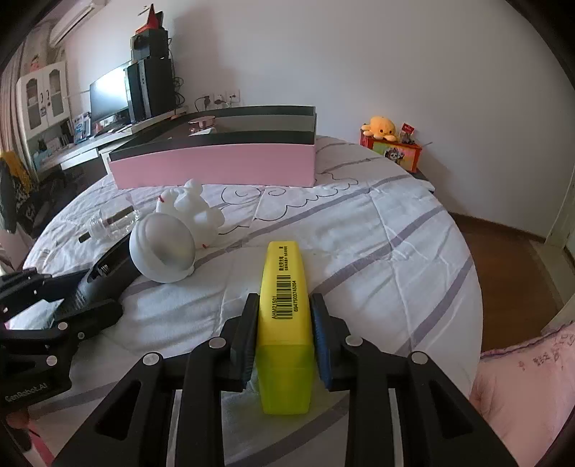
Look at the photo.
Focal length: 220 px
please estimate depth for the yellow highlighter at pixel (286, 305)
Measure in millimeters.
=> That's 100mm.
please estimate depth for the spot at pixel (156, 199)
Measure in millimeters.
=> That's 213mm.
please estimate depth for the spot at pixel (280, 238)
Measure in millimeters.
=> That's 158mm.
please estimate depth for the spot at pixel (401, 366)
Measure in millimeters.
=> That's 64mm.
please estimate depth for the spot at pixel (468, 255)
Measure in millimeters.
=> That's 140mm.
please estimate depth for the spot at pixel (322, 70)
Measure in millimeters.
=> That's 918mm.
